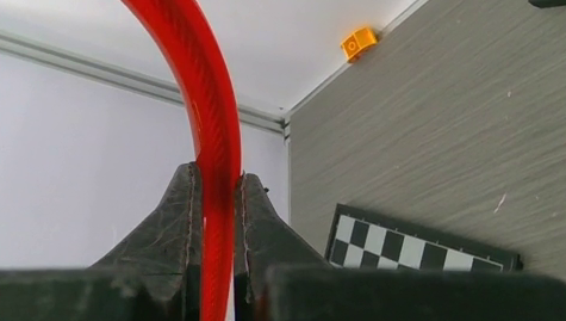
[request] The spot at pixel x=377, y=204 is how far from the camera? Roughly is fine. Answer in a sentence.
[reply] The spot at pixel x=377, y=204 is at a depth of 75 centimeters.
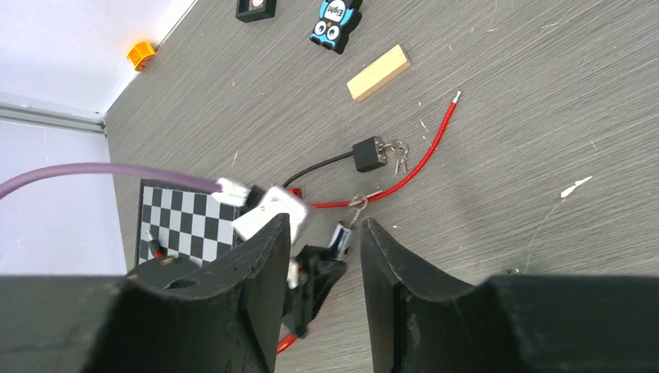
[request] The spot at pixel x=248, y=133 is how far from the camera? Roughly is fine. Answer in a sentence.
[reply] The spot at pixel x=248, y=133 is at a depth of 52 centimeters.
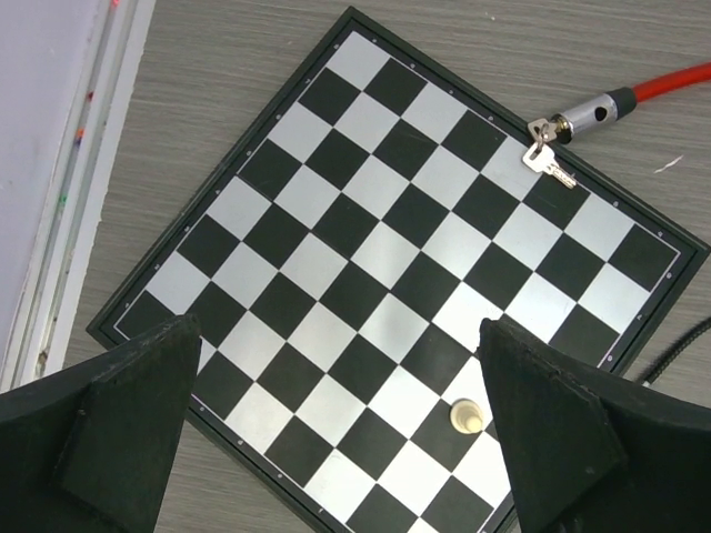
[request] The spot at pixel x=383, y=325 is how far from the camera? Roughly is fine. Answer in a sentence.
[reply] The spot at pixel x=383, y=325 is at a depth of 33 centimeters.
